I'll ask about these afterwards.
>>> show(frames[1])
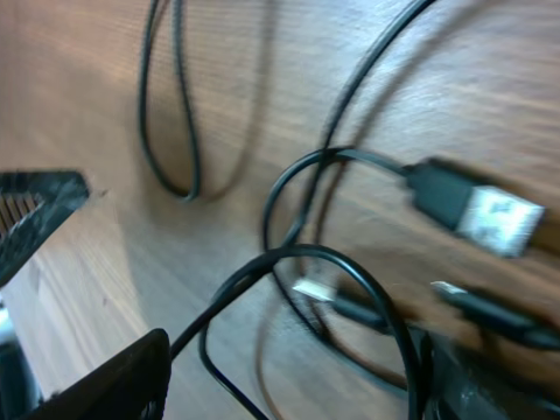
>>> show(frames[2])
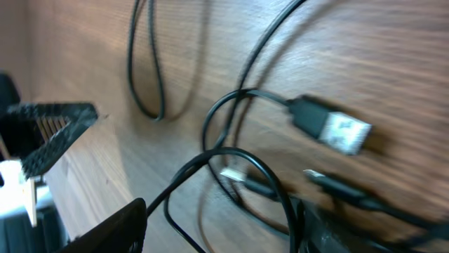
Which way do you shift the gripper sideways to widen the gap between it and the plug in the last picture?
Left
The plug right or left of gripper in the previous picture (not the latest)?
Right
